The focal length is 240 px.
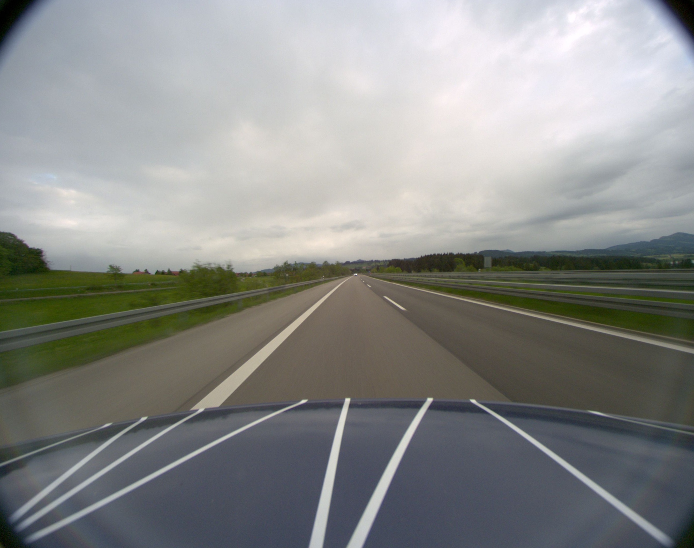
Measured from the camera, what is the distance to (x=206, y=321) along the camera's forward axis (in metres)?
9.11

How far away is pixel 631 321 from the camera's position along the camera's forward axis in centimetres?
628

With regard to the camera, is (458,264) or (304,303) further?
(458,264)

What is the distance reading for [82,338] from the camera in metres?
4.77

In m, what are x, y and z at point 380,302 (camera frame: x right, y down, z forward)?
(1.76, 1.43, 13.37)

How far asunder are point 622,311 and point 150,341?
1233 cm

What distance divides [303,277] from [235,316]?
170 feet

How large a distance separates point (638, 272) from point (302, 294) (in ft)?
96.8

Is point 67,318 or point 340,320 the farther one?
point 67,318

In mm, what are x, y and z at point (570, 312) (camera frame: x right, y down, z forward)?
(6887, 1122, 7570)

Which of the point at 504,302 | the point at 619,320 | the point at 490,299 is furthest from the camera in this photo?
the point at 490,299

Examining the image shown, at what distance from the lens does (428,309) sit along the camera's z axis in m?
10.6

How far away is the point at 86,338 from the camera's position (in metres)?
4.84

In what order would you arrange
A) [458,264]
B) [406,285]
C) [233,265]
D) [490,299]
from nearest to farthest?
1. [490,299]
2. [233,265]
3. [406,285]
4. [458,264]

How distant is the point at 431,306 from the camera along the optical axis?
11.7 metres

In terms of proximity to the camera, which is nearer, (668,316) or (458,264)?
(668,316)

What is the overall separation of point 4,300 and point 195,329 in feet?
424

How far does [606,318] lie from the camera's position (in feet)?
22.1

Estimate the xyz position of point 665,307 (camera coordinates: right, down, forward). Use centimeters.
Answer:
(815, 79, 627)

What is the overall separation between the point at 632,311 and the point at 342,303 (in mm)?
10779

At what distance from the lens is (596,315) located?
699 cm

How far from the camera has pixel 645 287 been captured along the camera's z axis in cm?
808

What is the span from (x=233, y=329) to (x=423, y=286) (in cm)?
1843
